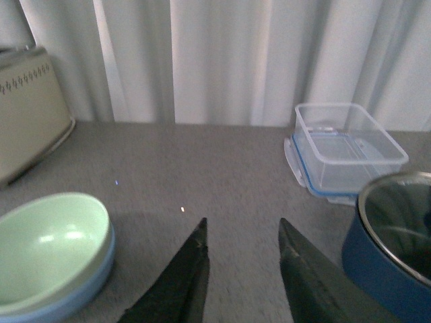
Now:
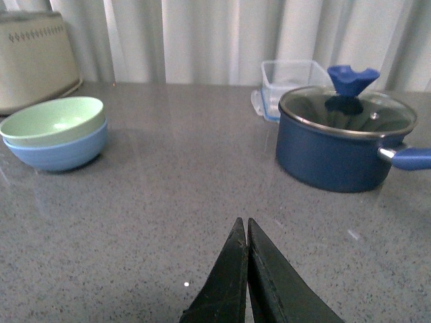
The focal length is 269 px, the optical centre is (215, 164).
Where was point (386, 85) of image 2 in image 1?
out of view
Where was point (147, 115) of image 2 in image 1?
[160, 185]
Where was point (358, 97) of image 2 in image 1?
out of view
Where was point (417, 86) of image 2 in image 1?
out of view
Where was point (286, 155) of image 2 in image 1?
[369, 289]
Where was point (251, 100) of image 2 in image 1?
[286, 156]
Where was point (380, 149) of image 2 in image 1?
out of view
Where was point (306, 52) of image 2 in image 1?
[345, 91]
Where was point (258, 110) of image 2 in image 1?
[300, 177]
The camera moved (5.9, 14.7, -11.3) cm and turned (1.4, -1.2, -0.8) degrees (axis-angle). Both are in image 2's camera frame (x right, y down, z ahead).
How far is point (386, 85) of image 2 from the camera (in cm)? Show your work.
In image 1: out of view, so can't triangulate
Depth ≈ 73.7 cm
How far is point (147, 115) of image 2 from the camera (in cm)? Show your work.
In image 1: (160, 185)
Lens distortion: small
Corrected for the turn = (160, 185) rotated by (-1.4, 1.2, 0.8) degrees = (165, 191)
Parallax in y = 191 − 115 = 76 px
Pixels from centre = 191 − 164 = 27 px
Depth = (focal length × move down − pixels from centre × move ahead) ÷ parallax = (269 × 14.7 − 27 × (-11.3)) ÷ 76 = (3954.3 − (-305.1)) ÷ 76 = 4259.4 ÷ 76 = 56.0 cm
